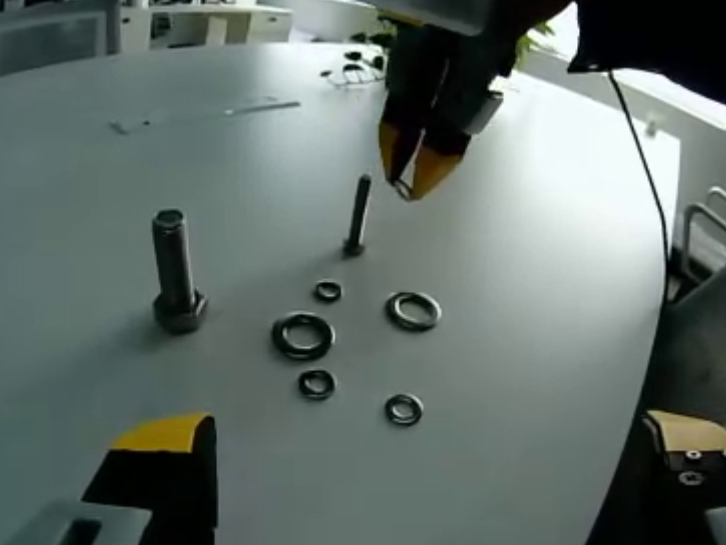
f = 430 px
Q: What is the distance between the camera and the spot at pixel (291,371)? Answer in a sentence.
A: The camera sees the spot at pixel (291,371) at a depth of 222 millimetres.
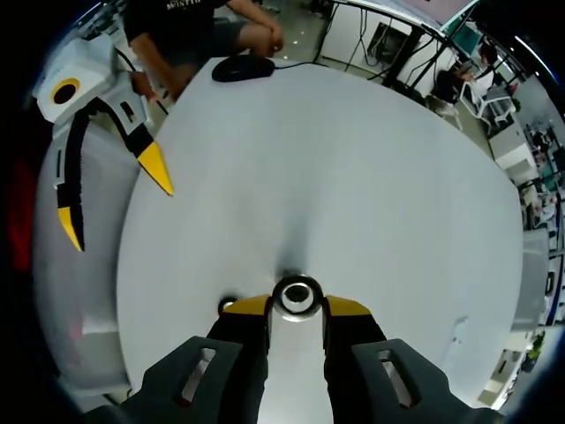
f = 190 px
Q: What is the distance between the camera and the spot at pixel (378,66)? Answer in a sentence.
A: The camera sees the spot at pixel (378,66) at a depth of 1277 millimetres.
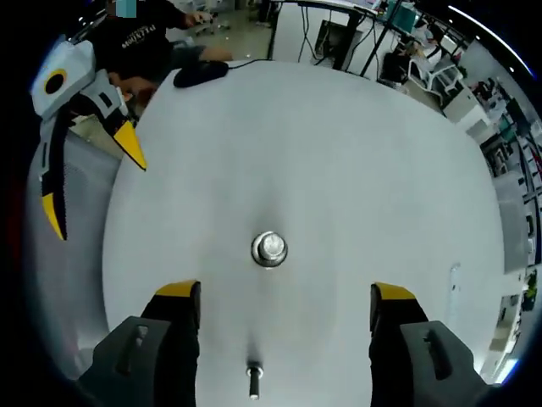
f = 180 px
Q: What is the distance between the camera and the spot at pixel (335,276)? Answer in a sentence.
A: The camera sees the spot at pixel (335,276) at a depth of 185 millimetres.
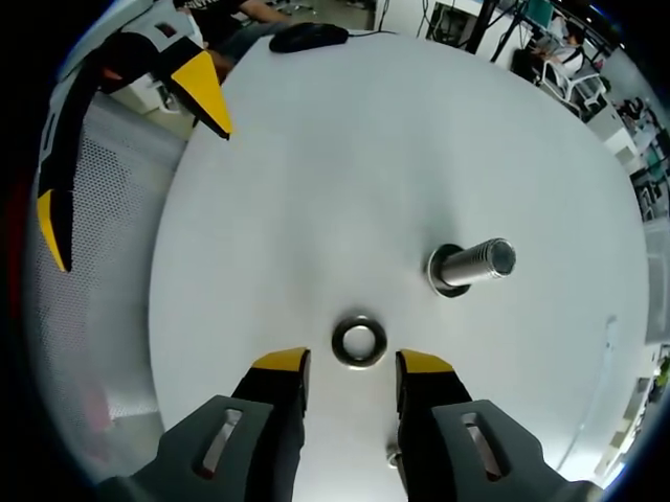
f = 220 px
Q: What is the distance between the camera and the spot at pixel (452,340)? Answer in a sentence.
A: The camera sees the spot at pixel (452,340) at a depth of 134 millimetres.
